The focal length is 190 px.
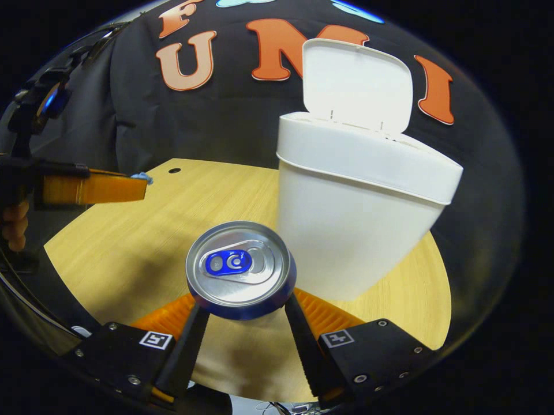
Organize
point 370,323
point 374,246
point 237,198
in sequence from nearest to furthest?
point 370,323 < point 374,246 < point 237,198

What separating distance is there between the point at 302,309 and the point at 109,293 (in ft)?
1.085

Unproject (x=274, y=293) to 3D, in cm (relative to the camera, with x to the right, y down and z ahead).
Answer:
(0.0, 5.3, 9.1)

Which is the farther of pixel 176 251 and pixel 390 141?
pixel 176 251

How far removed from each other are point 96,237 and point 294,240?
46.3cm

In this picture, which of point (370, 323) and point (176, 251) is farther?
point (176, 251)

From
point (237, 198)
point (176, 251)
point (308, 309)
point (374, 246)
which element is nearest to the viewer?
point (308, 309)

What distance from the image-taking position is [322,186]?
0.158m

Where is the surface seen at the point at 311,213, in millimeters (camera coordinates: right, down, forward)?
(34, 7, 180)

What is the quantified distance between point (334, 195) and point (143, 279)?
329mm

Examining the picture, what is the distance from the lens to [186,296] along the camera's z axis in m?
0.113

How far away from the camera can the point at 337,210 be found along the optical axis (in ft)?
0.548

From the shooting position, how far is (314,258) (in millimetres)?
217

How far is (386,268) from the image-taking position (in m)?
0.191

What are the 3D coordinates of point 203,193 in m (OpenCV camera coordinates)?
(-0.209, -0.047, 0.498)

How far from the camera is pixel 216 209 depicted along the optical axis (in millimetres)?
435

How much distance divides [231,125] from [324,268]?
0.587 meters

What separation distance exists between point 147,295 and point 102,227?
286 millimetres

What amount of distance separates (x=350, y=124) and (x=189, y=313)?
1.124 feet

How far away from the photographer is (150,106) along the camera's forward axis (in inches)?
21.35

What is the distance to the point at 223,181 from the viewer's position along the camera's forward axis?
56.4cm

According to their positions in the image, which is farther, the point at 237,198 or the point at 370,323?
the point at 237,198

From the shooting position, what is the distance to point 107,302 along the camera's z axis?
170mm
